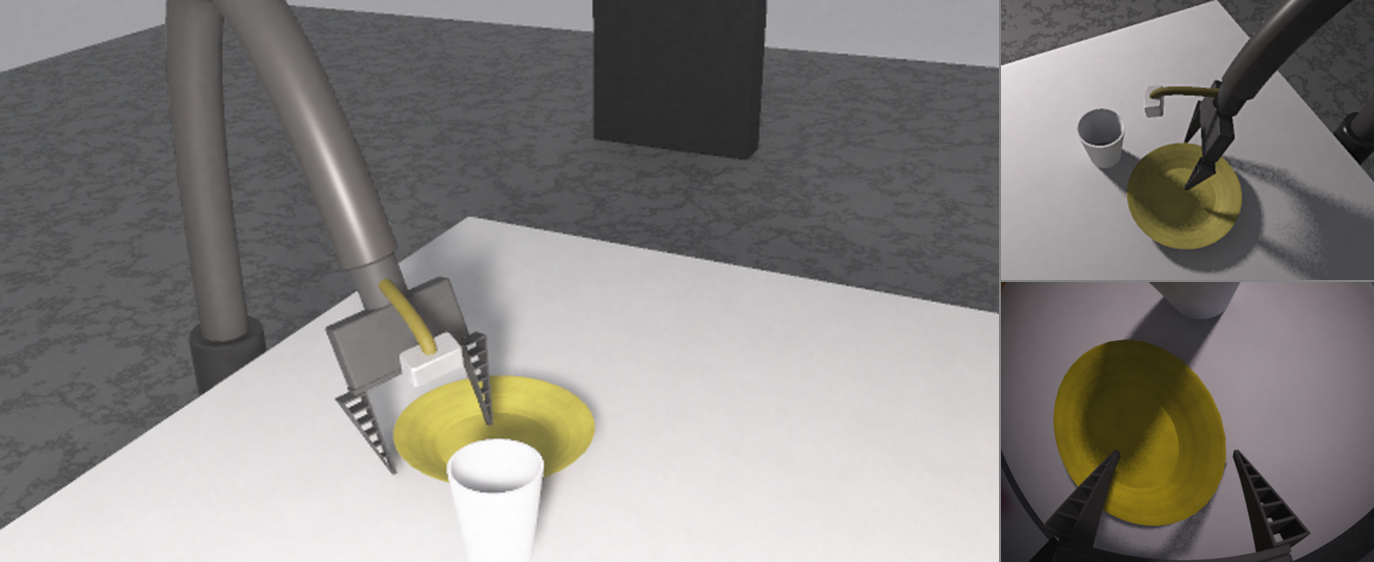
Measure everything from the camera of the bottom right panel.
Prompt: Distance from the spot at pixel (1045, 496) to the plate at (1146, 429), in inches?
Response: Close to 13.7 inches.

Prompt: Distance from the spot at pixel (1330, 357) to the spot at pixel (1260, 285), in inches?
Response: Close to 4.1 inches.

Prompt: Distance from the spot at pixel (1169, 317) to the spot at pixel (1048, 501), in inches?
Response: Close to 17.3 inches.

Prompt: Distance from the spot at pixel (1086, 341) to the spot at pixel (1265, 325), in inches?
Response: Close to 7.7 inches.

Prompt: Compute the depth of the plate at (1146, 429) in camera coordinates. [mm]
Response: Maybe 158 millimetres.

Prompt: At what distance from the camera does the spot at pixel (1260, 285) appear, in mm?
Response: It's about 111 millimetres away.

